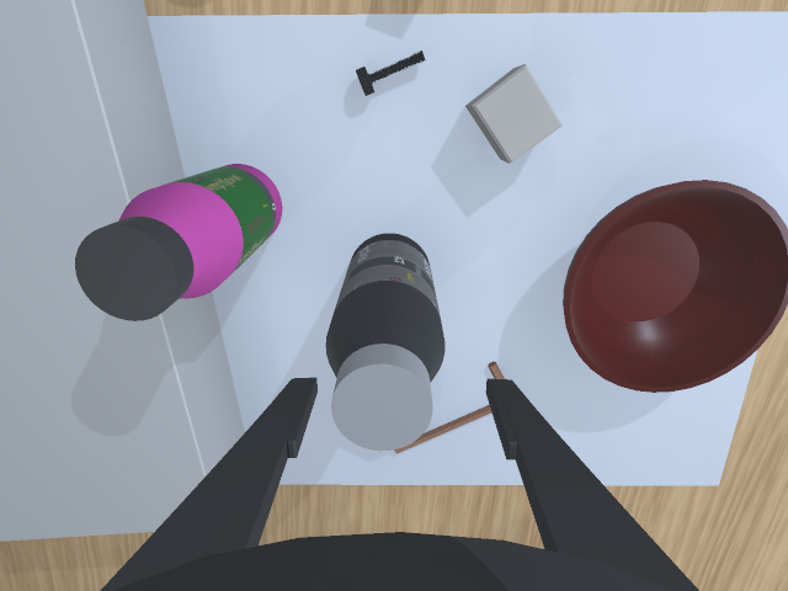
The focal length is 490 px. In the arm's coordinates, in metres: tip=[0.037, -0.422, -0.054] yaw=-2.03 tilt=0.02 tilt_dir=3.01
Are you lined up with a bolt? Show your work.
Bolt: pixel (385, 72)
Spot straight below the gripper: (401, 377)
Error right in the image ≈ -0.008 m
Error up in the image ≈ 0.088 m
Image right, in the arm's axes = (cos(yaw), sin(yaw)) = (cos(-2.03), sin(-2.03)) = (-0.443, -0.896)
Image up, in the arm's axes = (-sin(yaw), cos(yaw)) = (0.896, -0.443)
Move = error right * image right + error up * image up = -0.008 * (-0.443, -0.896) + 0.088 * (0.896, -0.443) = (0.082, -0.032) m
Target = tip + move = (0.037, -0.422) + (0.082, -0.032) = (0.119, -0.454) m
Distance to move = sqrt(0.082^2 + (-0.032)^2) = 0.088 m
Lined up (within 0.02 m)? 0.088 >= 0.02, so no
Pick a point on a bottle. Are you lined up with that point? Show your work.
Bottle: pixel (385, 344)
Spot straight below the gripper: (401, 377)
Error right in the image ≈ -0.005 m
Error up in the image ≈ 0.004 m
Image right, in the arm's axes = (cos(yaw), sin(yaw)) = (cos(-2.03), sin(-2.03)) = (-0.443, -0.896)
Image up, in the arm's axes = (-sin(yaw), cos(yaw)) = (0.896, -0.443)
Move = error right * image right + error up * image up = -0.005 * (-0.443, -0.896) + 0.004 * (0.896, -0.443) = (0.006, 0.003) m
Target = tip + move = (0.037, -0.422) + (0.006, 0.003) = (0.043, -0.419) m
Distance to move = sqrt(0.006^2 + 0.003^2) = 0.007 m
Lined up (within 0.02 m)? 0.007 < 0.02, so yes
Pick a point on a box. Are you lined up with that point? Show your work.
Box: pixel (64, 361)
Spot straight below the gripper: (401, 377)
Error right in the image ≈ -0.152 m
Error up in the image ≈ -0.035 m, after correcting for the viewing angle (in raw pixels, the point is above the landing spot)
Image right, in the arm's axes = (cos(yaw), sin(yaw)) = (cos(-2.03), sin(-2.03)) = (-0.443, -0.896)
Image up, in the arm's axes = (-sin(yaw), cos(yaw)) = (0.896, -0.443)
Move = error right * image right + error up * image up = -0.152 * (-0.443, -0.896) + (-0.035) * (0.896, -0.443) = (0.036, 0.152) m
Target = tip + move = (0.037, -0.422) + (0.036, 0.152) = (0.073, -0.270) m
Distance to move = sqrt(0.036^2 + 0.152^2) = 0.156 m
Lined up (within 0.02 m)? 0.156 >= 0.02, so no
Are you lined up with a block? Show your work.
Block: pixel (514, 113)
Spot straight below the gripper: (401, 377)
Error right in the image ≈ 0.049 m
Error up in the image ≈ 0.070 m
Image right, in the arm's axes = (cos(yaw), sin(yaw)) = (cos(-2.03), sin(-2.03)) = (-0.443, -0.896)
Image up, in the arm's axes = (-sin(yaw), cos(yaw)) = (0.896, -0.443)
Move = error right * image right + error up * image up = 0.049 * (-0.443, -0.896) + 0.070 * (0.896, -0.443) = (0.041, -0.075) m
Target = tip + move = (0.037, -0.422) + (0.041, -0.075) = (0.078, -0.497) m
Distance to move = sqrt(0.041^2 + (-0.075)^2) = 0.085 m
Lined up (within 0.02 m)? 0.085 >= 0.02, so no
